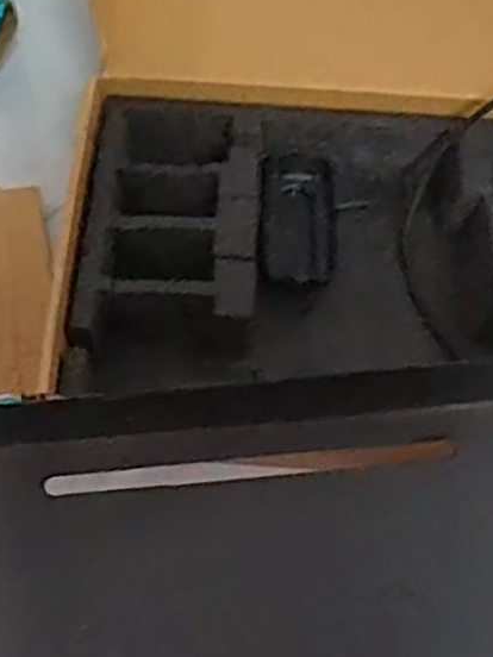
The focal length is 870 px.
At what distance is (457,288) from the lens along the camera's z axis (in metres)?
0.617

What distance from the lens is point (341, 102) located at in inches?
25.29

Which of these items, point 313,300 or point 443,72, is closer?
point 313,300

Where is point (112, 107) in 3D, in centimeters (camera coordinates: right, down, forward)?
(-9.6, -15.8, 62.8)

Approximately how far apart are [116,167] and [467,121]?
0.253 meters

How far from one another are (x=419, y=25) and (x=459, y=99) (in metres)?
0.091

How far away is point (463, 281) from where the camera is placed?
61.7 cm

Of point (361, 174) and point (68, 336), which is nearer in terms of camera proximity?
point (68, 336)

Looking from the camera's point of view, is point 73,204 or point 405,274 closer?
point 73,204

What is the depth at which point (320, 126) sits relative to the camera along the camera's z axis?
0.637m

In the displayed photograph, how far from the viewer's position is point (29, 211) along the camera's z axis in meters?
0.654

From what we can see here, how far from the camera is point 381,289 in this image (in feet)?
2.058

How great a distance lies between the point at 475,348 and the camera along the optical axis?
1.949 ft

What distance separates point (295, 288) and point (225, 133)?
0.125 m

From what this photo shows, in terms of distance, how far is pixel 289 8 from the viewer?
71.4 centimetres

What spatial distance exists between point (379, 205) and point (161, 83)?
0.181 m

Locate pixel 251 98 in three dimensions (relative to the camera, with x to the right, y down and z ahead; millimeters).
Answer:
(4, -167, 642)

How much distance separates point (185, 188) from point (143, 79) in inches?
3.60

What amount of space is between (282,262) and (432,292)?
0.360 feet

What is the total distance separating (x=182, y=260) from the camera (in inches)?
22.46

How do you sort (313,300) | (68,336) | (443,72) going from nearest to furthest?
(68,336) < (313,300) < (443,72)

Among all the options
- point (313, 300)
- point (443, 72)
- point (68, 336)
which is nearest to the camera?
point (68, 336)

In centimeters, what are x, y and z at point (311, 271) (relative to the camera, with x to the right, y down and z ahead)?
(4.5, -3.9, 61.5)
